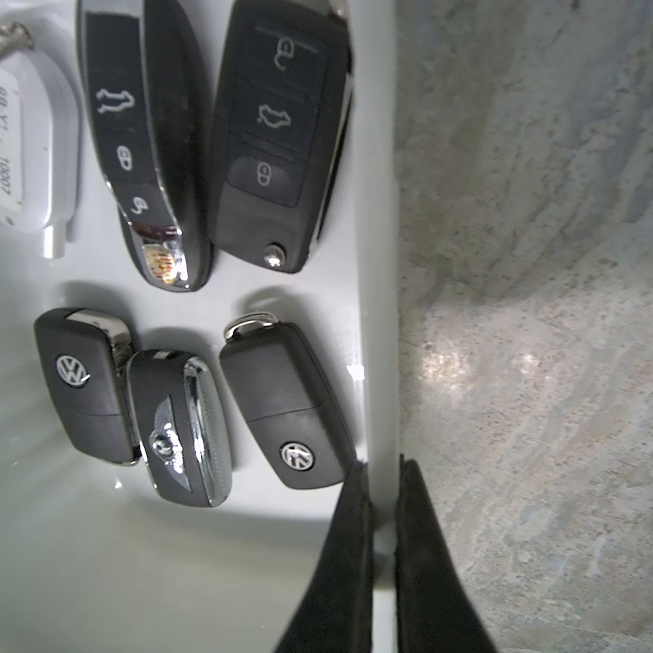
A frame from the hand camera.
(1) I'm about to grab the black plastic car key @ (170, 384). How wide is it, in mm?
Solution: The black plastic car key @ (170, 384): about 32mm.
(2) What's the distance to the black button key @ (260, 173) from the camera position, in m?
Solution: It's about 0.100m away.
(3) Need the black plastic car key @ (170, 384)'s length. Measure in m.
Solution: I'd say 0.060m.
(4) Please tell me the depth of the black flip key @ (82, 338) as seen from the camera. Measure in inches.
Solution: The black flip key @ (82, 338) sits about 5.2in away.
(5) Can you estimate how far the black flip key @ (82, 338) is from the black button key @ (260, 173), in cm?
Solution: They're about 9.3cm apart.
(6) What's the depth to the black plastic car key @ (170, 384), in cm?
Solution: 13.2cm from the camera.
